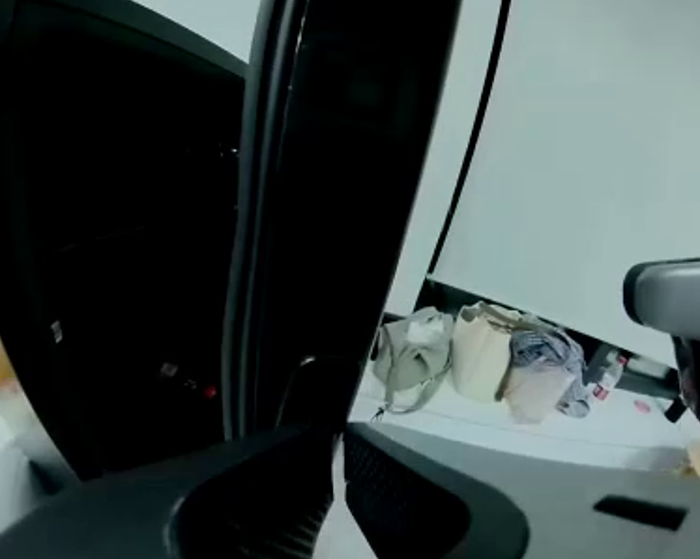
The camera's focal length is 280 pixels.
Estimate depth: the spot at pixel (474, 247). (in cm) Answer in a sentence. Relative to the camera, the spot at pixel (474, 247) sits at a depth of 95.8 cm.
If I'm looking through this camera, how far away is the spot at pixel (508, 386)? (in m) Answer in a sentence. The distance from the camera to the spot at pixel (508, 386) is 0.840 m.
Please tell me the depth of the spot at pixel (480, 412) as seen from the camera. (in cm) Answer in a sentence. From where the picture was taken, the spot at pixel (480, 412) is about 83.0 cm away.
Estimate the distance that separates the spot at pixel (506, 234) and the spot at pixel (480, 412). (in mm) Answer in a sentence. A straight line from the spot at pixel (506, 234) to the spot at pixel (480, 412) would be 606 mm long.
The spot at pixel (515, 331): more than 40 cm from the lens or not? Yes
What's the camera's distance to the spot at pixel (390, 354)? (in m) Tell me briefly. The depth of the spot at pixel (390, 354) is 0.842 m.
